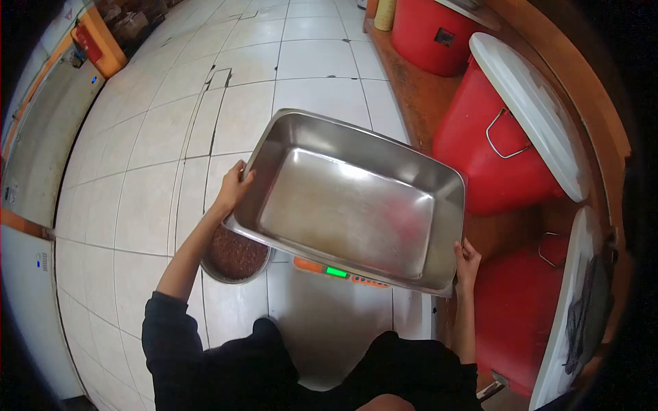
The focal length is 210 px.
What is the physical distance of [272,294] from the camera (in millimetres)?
608

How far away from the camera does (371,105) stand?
0.823 m

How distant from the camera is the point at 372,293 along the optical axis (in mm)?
597

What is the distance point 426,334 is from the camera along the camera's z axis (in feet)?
1.802

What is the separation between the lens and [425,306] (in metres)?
0.592

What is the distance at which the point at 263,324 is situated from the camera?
21.44 inches

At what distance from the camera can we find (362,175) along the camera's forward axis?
23.81 inches

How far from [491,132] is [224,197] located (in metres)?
0.540

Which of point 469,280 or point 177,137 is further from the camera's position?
point 177,137

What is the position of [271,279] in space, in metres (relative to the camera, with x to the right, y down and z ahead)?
(-0.143, 0.236, 0.622)

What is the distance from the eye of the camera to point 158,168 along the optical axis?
0.720m

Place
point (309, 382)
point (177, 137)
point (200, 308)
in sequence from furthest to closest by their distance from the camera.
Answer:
point (177, 137) > point (200, 308) > point (309, 382)

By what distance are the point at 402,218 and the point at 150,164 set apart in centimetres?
103.6

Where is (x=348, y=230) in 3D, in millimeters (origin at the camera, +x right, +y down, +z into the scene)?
(85, 71, 563)

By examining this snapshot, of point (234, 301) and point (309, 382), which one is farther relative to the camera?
point (234, 301)

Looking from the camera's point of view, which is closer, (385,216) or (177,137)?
(385,216)

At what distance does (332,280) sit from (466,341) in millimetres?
411

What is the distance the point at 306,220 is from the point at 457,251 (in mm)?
395

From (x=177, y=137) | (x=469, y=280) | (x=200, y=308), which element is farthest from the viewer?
(x=177, y=137)

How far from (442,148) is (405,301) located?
518 mm

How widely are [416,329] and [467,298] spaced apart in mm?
341

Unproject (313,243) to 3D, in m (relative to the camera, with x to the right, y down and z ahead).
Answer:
(-0.010, 0.102, 0.548)

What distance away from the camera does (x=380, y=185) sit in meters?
0.600
